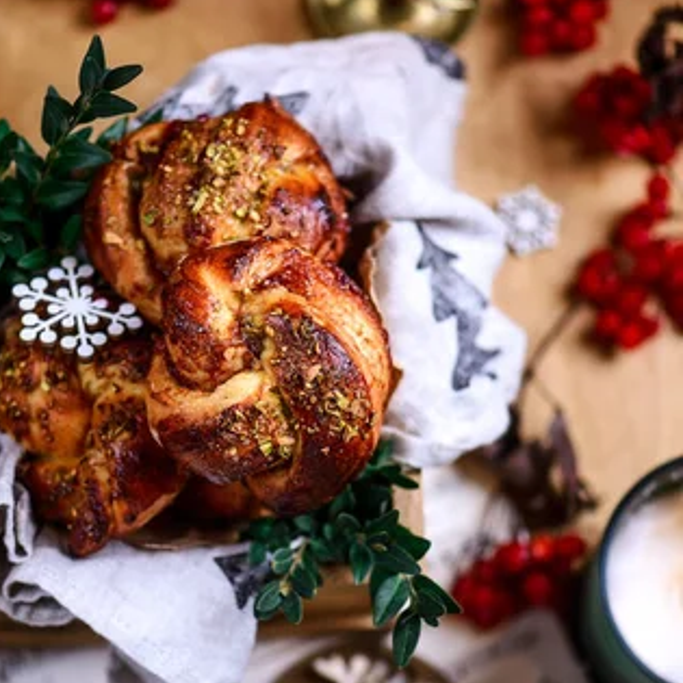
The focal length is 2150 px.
> Give the depth of the baked braided bun at (269,374) relative to the camera.
a: 987 mm
b: 667 mm
b
> How wide must the gripper open to fit around the baked braided bun at (269,374)?
a: 178 mm
b: 86 mm
c: 768 mm
d: 370 mm
b
> Distance of the baked braided bun at (269,374) relative to the crumpled fabric napkin at (421,319)?
a: 150 mm
b: 102 mm
b
> What's the range from the camera to the crumpled fabric napkin at (421,319)?
a: 374 mm
b: 751 mm
c: 1507 mm
b
